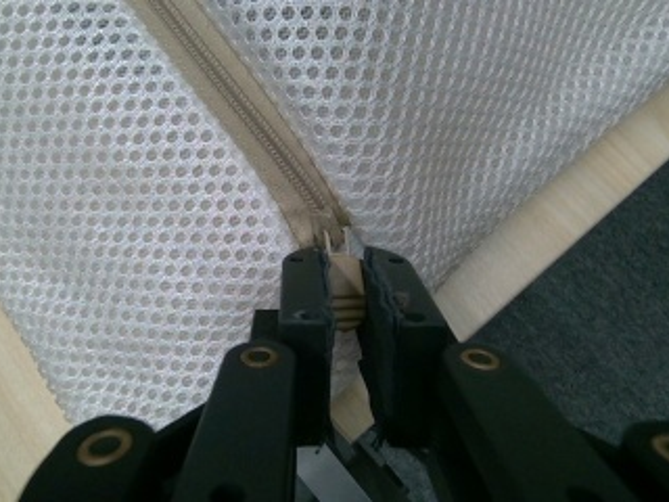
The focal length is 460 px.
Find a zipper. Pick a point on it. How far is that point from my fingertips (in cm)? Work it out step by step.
Where the fingertips would meet: pixel (332, 277), depth ≈ 11.2 cm
Zipper: pixel (203, 55), depth ≈ 10.2 cm
Forward = object depth − fingertip depth = 10.2 − 11.2 = -1.0 cm
Right of the fingertips ≈ -3.0 cm
Down from the fingertips ≈ -5.1 cm
Straight-line distance = √(forward² + right² + down²) = √((-1.0)² + (-3.0)² + (-5.1)²) = 6.0 cm
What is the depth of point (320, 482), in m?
0.13
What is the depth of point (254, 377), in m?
0.06
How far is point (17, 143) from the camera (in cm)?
12.7
